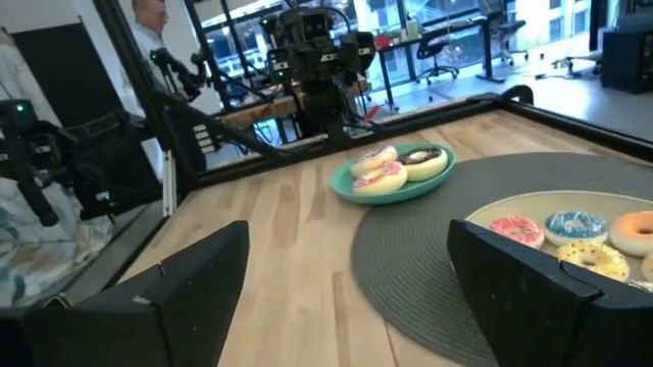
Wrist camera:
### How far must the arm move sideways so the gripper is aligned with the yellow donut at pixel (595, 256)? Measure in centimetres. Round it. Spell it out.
Right: twenty-one centimetres

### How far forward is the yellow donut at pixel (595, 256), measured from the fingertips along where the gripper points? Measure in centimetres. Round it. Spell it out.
Fourteen centimetres

